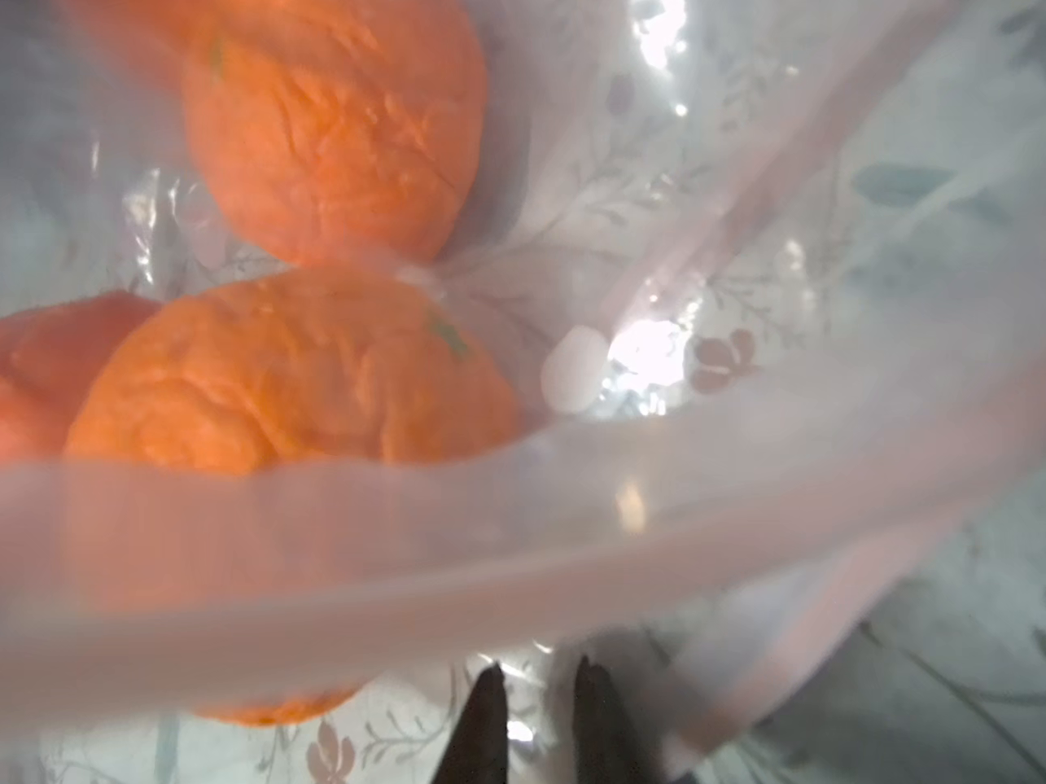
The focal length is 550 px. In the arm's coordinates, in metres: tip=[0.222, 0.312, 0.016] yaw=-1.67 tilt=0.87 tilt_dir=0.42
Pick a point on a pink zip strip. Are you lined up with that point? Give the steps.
Pink zip strip: at (797, 137)
Where the gripper would land if lowered vertically: (564, 693)
Offset right in the image ~ 0.048 m
Offset up in the image ~ 0.089 m
Image right, in the arm's axes = (cos(yaw), sin(yaw)) = (cos(-1.67), sin(-1.67)) = (-0.099, -0.995)
Image up, in the arm's axes = (-sin(yaw), cos(yaw)) = (0.995, -0.099)
Move = offset right * image right + offset up * image up = 0.048 * (-0.099, -0.995) + 0.089 * (0.995, -0.099) = (0.084, -0.057) m
Goal = tip + move = (0.222, 0.312) + (0.084, -0.057) = (0.306, 0.255) m
Distance to move = sqrt(0.084**2 + (-0.057)**2) = 0.102 m
Lined up (within 0.02 m)? 0.102 >= 0.02, so no
